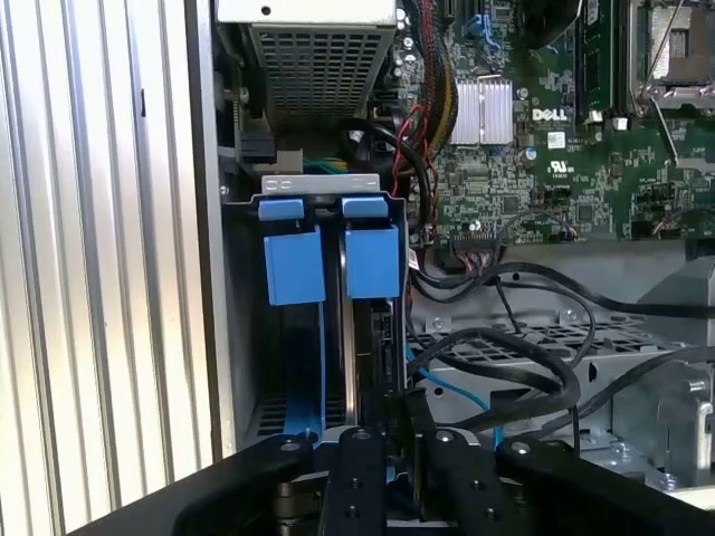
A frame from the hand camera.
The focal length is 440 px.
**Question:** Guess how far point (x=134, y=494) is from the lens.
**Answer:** That's 31.2 cm.

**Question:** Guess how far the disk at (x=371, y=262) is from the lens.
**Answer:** That's 16.9 cm.

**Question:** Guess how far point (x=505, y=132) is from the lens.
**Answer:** That's 30.7 cm.

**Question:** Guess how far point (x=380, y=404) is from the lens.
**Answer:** That's 17.3 cm.

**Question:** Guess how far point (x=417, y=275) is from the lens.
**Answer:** That's 31.4 cm.

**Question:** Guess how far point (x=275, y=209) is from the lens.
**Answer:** That's 16.1 cm.

